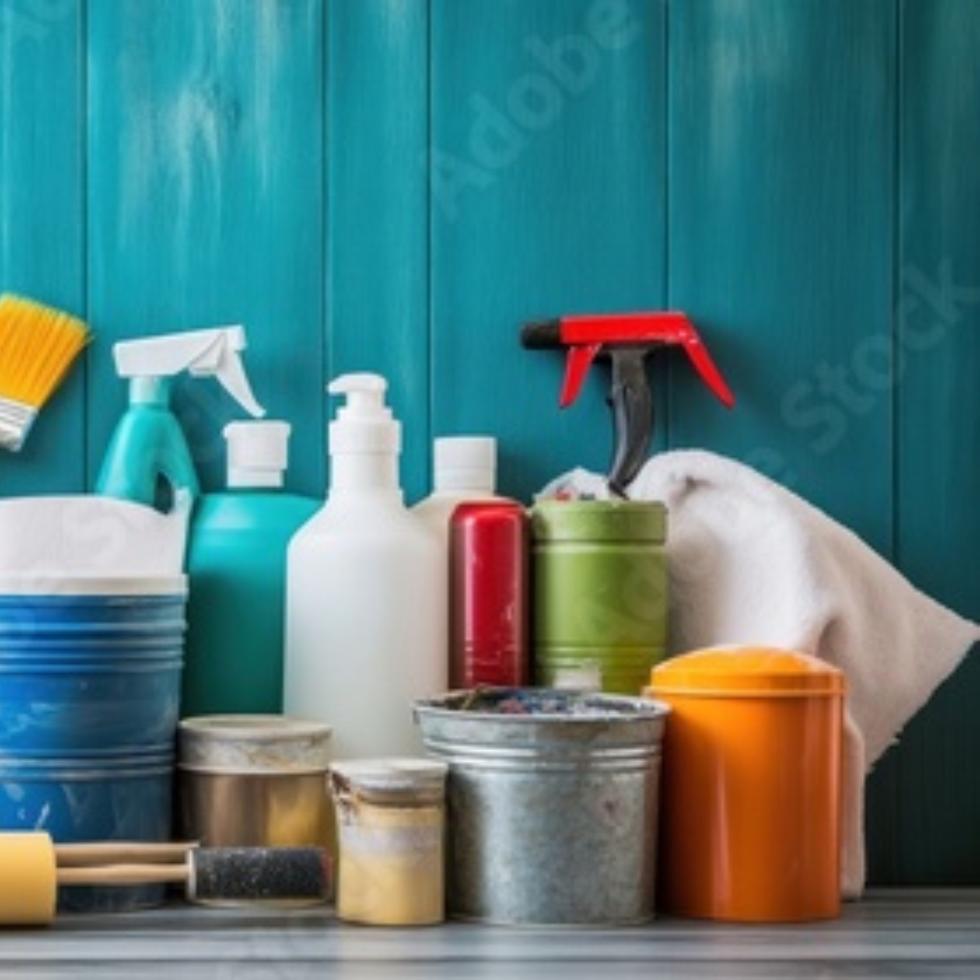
Distance of the white bottle with cap at (365, 593) from the lens, in centimeters? Answer in JSON. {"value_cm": 163}
Give me the depth of the spot at pixel (827, 22). Measure in centimeters. Answer in JSON. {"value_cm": 173}
So how far away from us is the spot at pixel (705, 232) in this picture, in centimeters? Answer in JSON. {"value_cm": 173}
Depth estimate for the spot at pixel (428, 229), please. Measure in centimeters. Answer in JSON. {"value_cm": 173}
What distance separates the spot at pixel (859, 278) from the camera, in centimeters? Answer in JSON. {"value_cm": 173}
Calculate the distance from the spot at pixel (705, 232) to the white bottle with cap at (365, 593). Measure in centimeters. Answer in JSON. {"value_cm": 29}
Taking depth into account, what's the distance between the spot at pixel (428, 229) and the spot at pixel (827, 22), in centimeters? Answer in JSON. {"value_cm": 24}
